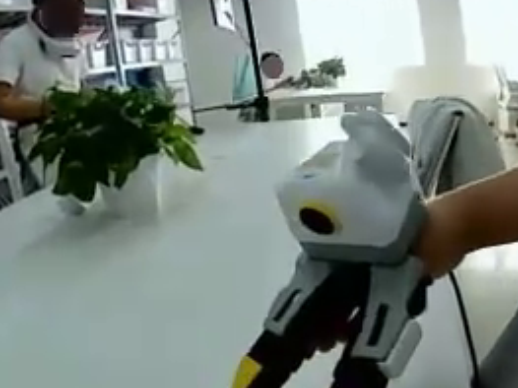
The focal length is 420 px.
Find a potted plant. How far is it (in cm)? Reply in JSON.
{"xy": [103, 134], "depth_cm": 78.4}
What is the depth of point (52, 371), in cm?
42.3
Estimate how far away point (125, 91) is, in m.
0.851
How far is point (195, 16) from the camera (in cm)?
543.2
